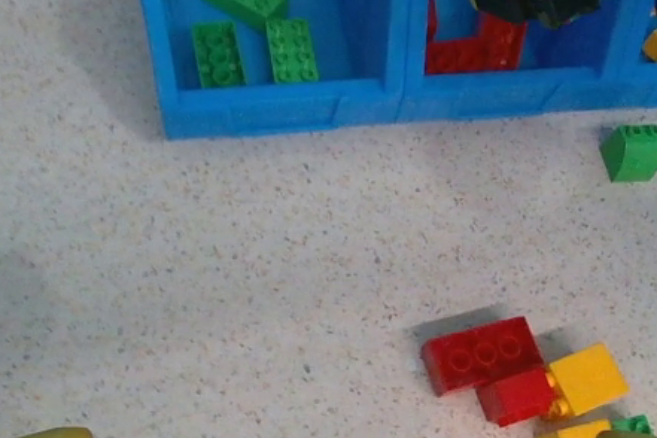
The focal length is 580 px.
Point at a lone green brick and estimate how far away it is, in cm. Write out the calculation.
Position in the image: (632, 151)
Edge pixels: (632, 124), (632, 182)
Span in the image = 182 − 124 = 58 px
Physical span ≈ 4.3 cm
Depth = focal length × physical span / span in the image = 580 × 4.3 / 58 = 43.0 cm
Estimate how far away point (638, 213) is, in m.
0.420
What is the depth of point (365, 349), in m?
0.357
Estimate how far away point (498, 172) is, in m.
0.422
